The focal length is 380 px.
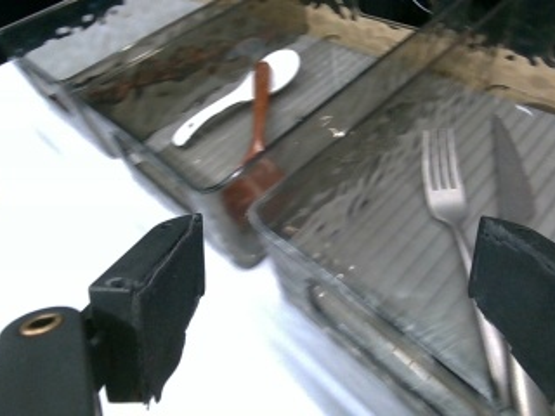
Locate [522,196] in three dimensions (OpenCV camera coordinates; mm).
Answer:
(157, -7, 231)

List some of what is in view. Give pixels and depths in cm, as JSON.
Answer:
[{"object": "knife", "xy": [512, 177], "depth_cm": 24.2}, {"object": "fork", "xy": [448, 195], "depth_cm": 24.1}]

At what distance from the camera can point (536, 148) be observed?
253 millimetres

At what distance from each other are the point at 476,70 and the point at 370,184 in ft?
0.41

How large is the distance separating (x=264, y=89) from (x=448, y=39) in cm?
15.0

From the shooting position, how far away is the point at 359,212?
248 mm

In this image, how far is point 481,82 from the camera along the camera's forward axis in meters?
0.29

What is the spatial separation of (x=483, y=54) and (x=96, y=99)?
29.3 centimetres

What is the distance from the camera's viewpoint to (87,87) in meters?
0.29

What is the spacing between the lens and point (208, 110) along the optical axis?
0.33m

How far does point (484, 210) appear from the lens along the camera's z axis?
0.23 m

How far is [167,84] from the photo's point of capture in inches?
13.00

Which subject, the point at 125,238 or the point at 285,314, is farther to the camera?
the point at 125,238

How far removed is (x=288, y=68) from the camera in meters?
0.34

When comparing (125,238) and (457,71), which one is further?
(125,238)

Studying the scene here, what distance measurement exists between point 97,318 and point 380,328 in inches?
3.86

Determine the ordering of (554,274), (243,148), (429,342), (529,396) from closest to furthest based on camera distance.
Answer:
(554,274) < (529,396) < (429,342) < (243,148)

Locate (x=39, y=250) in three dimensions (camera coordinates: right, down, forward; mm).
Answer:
(-173, 31, 283)
